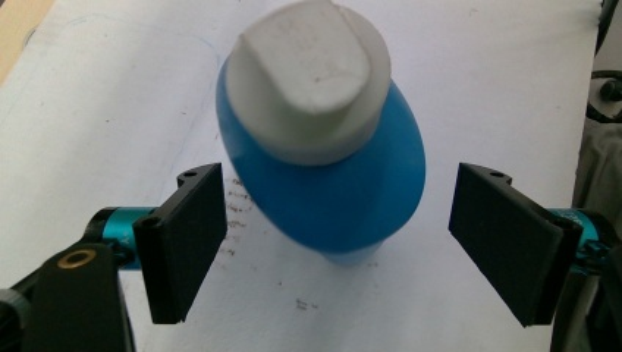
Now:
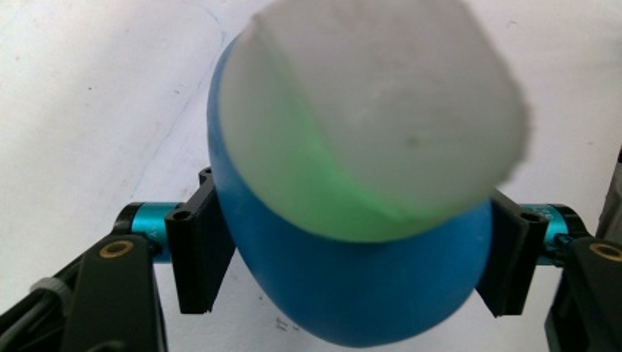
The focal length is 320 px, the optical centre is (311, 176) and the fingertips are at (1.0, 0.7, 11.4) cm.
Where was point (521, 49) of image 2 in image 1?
[484, 32]
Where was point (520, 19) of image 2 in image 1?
[481, 7]
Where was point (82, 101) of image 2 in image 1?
[103, 133]
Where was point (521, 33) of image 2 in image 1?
[483, 18]
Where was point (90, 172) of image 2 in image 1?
[116, 193]
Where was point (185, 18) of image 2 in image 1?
[183, 48]
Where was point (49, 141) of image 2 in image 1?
[78, 171]
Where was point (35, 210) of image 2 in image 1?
[73, 233]
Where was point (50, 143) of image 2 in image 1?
[79, 172]
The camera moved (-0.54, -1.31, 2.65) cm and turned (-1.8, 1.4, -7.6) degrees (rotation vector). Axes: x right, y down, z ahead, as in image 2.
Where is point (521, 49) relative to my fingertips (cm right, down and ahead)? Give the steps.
Match in image 1: (484, 32)
Lens distortion: small
Without the rotation = (484, 32) rotated by (1.8, -1.4, 7.6) degrees = (494, 46)
Shift in x = 494 − 521 = -27 px
Pixels from centre = 494 − 311 = 183 px
Depth = (focal length × move right − pixels from centre × move ahead) ÷ shift = (320 × (-0.54) − 183 × 2.65) ÷ (-27) = (-172.8 − 484.95) ÷ (-27) = -657.75 ÷ (-27) = 24.4 cm
Right of the camera ≈ 16.2 cm
Down from the camera ≈ -9.8 cm
Offset = (right, down, depth) − fingertips = (16.2, -9.8, 24.4) − (1.0, 0.7, 11.4) = (15.2, -10.5, 13.0) cm
If I closed now, would that point be between the fingertips? no
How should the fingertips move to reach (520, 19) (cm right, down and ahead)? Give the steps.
Match in image 1: (481, 7)
Lens distortion: small
Without the rotation = (481, 7) rotated by (1.8, -1.4, 7.6) degrees = (495, 20)
Shift in x = 495 − 520 = -25 px
Pixels from centre = 495 − 311 = 184 px
Depth = (focal length × move right − pixels from centre × move ahead) ÷ shift = (320 × (-0.54) − 184 × 2.65) ÷ (-25) = (-172.8 − 487.6) ÷ (-25) = -660.4 ÷ (-25) = 26.4 cm
Right of the camera ≈ 17.4 cm
Down from the camera ≈ -13.1 cm
Offset = (right, down, depth) − fingertips = (17.4, -13.1, 26.4) − (1.0, 0.7, 11.4) = (16.4, -13.8, 15.0) cm
If I closed now, would that point be between the fingertips? no
